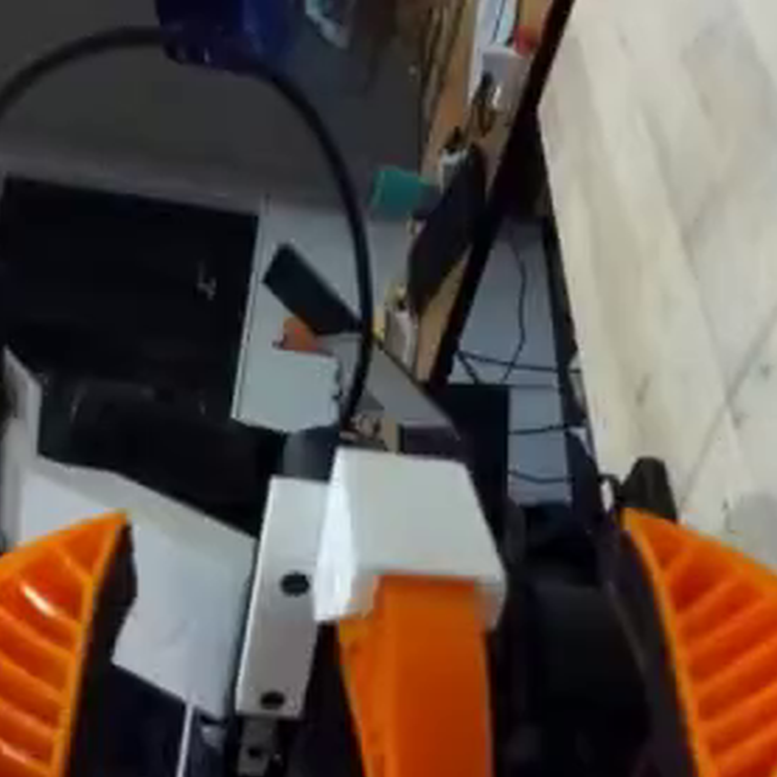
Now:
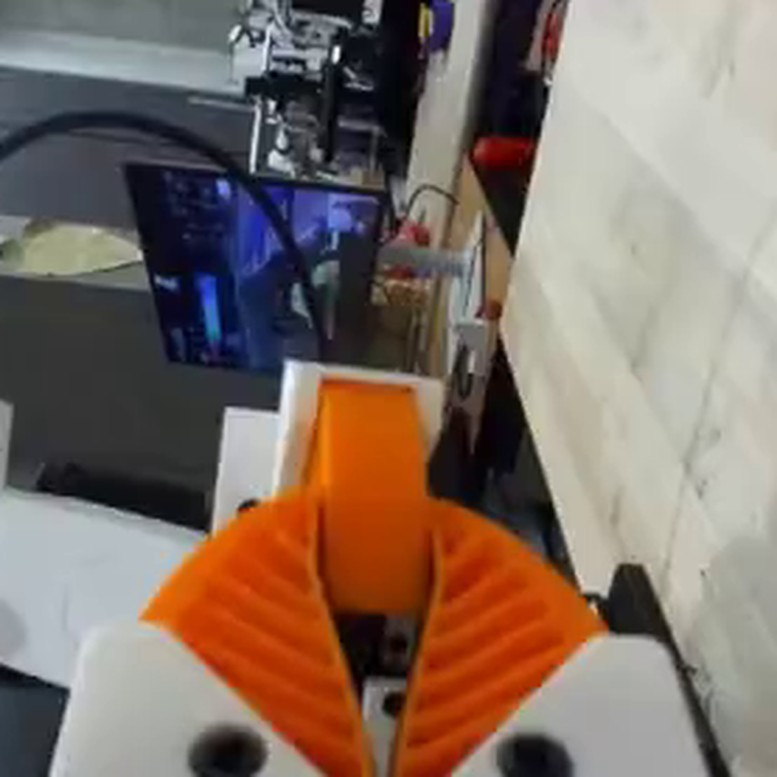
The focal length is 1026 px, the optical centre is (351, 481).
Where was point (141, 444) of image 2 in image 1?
[131, 121]
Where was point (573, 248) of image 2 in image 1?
[634, 58]
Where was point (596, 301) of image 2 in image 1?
[653, 142]
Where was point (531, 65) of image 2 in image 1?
out of view
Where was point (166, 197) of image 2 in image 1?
out of view
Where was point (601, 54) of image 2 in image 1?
out of view
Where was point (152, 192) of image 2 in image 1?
out of view
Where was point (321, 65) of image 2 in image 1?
out of view
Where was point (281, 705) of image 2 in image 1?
on the gripper
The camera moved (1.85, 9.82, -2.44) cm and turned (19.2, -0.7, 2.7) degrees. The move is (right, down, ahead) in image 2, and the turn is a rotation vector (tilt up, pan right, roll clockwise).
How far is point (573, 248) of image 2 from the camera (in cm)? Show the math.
Same point in image 1: (634, 58)
Lens distortion: small
Corrected for the turn = (634, 58) rotated by (-19.2, 0.7, -2.7) degrees = (615, 411)
Shift in y = 411 - 248 = 163 px
Pixels from centre = 411 - 481 = -70 px
Depth = (focal length * move down - pixels from centre * move ahead) / shift = (1026 * 9.82 - (-70) * (-2.44)) / 163 = (10075.32 - 170.8) / 163 = 9904.52 / 163 = 60.8 cm
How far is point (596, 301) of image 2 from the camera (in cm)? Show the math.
Same point in image 1: (653, 142)
Lens distortion: small
Corrected for the turn = (653, 142) rotated by (-19.2, 0.7, -2.7) degrees = (643, 484)
Shift in y = 484 - 301 = 183 px
Pixels from centre = 484 - 481 = 3 px
Depth = (focal length * move down - pixels from centre * move ahead) / shift = (1026 * 9.82 - 3 * (-2.44)) / 183 = (10075.32 - (-7.32)) / 183 = 10082.64 / 183 = 55.1 cm
